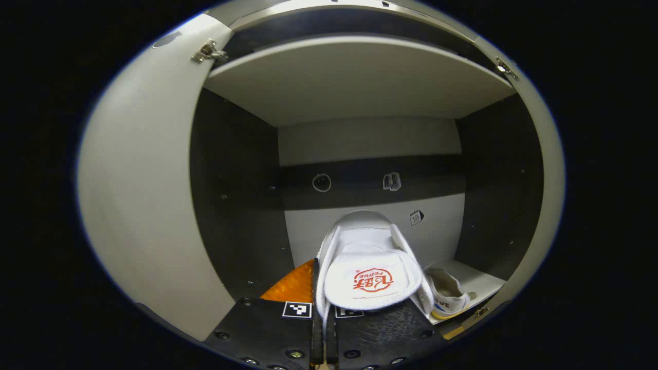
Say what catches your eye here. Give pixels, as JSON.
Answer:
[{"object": "white shoe", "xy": [367, 267]}]

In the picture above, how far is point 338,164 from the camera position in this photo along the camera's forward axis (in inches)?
14.55

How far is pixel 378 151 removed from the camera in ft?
1.179

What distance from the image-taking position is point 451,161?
342mm

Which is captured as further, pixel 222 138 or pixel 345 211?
pixel 345 211

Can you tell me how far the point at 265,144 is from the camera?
31.3cm

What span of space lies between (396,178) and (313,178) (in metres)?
0.195

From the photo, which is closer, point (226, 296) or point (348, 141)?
point (226, 296)

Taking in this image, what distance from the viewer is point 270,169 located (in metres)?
0.334

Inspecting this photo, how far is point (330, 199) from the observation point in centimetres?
38.1

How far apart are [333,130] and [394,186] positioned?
0.675 feet

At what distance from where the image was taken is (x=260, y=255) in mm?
249

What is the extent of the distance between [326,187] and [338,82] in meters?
0.256

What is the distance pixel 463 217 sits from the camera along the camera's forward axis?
13.31 inches

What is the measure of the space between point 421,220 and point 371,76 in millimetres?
380

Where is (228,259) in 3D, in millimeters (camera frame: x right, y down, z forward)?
(-124, 103, 160)

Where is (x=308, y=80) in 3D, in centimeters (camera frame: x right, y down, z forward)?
(-2.5, -16.0, 17.4)

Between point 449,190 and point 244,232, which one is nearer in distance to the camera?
point 244,232
